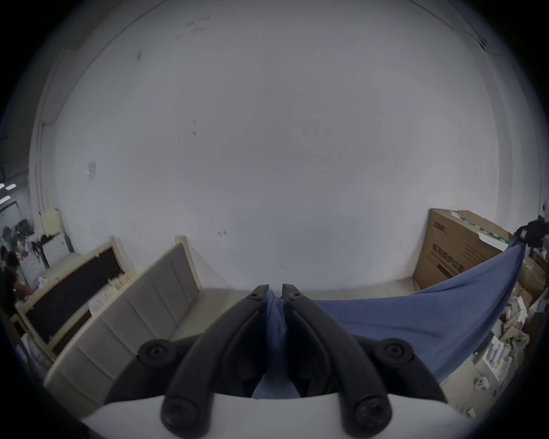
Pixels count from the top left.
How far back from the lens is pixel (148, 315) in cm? 49.0cm
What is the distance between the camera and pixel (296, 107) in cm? 62.5cm
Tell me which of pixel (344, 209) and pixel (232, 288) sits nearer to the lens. Pixel (344, 209)
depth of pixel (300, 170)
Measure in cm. 72.1cm
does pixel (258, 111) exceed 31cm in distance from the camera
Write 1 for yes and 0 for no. 1
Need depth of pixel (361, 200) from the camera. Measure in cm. 73.6cm
